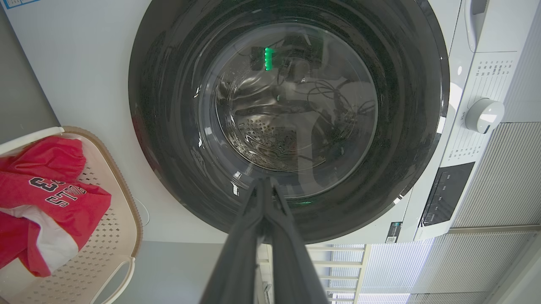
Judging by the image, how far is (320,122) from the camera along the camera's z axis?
1.152 feet

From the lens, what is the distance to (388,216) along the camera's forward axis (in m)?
0.396

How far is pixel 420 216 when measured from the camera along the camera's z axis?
15.51 inches

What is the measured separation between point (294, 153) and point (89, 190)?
1.079ft

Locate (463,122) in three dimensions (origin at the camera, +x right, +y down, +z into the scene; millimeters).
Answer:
(300, -38, 307)

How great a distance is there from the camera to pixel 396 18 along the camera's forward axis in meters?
0.239

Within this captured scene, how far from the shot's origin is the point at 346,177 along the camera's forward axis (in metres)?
0.357

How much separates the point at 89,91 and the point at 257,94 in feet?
0.930

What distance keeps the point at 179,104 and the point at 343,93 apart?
253mm

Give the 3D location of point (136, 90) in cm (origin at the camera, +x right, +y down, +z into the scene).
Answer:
(-19.3, -8.1, 29.2)

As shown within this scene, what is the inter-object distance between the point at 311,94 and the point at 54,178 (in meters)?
0.408

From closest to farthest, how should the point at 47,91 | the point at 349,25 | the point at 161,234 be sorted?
the point at 349,25 → the point at 47,91 → the point at 161,234

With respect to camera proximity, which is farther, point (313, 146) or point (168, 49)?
point (313, 146)

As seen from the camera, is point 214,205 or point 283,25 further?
point 214,205

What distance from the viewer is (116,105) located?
1.118 feet

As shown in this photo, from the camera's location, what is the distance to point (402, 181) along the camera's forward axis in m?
0.319

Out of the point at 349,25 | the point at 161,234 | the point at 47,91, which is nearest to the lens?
the point at 349,25

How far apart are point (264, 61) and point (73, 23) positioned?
29.1 cm

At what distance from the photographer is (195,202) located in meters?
0.368

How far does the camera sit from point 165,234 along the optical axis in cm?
48.5

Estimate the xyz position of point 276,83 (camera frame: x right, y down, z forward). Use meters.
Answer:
(0.011, -0.105, 0.336)

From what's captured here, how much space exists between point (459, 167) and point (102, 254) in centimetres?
67.6
